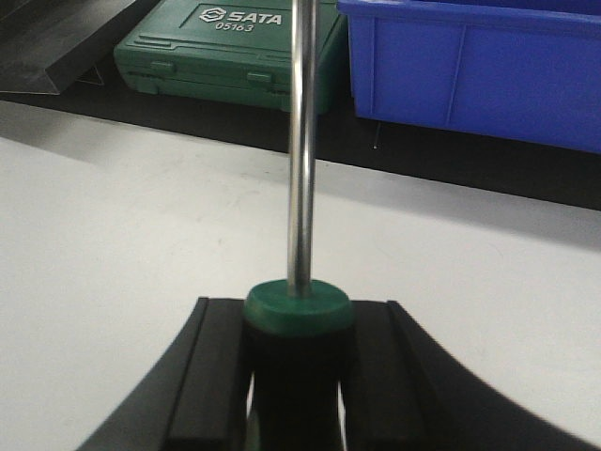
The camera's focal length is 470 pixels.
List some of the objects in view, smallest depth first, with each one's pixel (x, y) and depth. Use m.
1. blue plastic bin: [530, 70], 0.526 m
2. green plastic tool case: [229, 51], 0.682 m
3. dark metal tray: [45, 45], 0.850 m

